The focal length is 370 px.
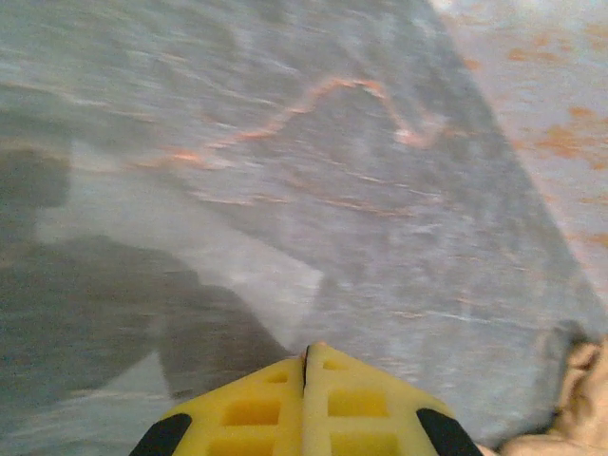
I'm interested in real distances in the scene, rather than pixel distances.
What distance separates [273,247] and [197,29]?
2.61 inches

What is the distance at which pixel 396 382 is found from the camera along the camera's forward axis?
2.76 inches

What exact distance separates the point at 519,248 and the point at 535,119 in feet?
0.294

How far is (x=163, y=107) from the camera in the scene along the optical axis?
0.313ft

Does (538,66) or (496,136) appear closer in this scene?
(538,66)

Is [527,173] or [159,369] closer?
[159,369]

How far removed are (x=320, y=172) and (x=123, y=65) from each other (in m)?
0.068

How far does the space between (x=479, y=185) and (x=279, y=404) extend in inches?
6.95

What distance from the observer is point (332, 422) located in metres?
0.058

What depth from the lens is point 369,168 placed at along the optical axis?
0.478ft

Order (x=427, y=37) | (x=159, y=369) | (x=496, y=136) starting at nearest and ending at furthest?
(x=159, y=369) < (x=427, y=37) < (x=496, y=136)

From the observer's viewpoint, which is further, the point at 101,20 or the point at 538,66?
the point at 538,66

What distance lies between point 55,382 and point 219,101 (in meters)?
0.083

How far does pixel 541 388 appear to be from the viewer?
31.8 cm

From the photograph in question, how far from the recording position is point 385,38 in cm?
14.1

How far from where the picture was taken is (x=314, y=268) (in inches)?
5.34

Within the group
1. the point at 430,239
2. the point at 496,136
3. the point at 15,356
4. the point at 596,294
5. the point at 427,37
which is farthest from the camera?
the point at 596,294

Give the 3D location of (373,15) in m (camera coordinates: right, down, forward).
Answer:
(0.027, -0.078, 0.136)

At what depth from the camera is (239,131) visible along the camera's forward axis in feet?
0.360

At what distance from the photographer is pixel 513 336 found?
10.35 inches

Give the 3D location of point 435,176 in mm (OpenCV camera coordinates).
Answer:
(64, -25, 174)

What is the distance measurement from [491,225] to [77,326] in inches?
8.29

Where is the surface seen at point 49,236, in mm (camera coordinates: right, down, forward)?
(-57, 2, 84)
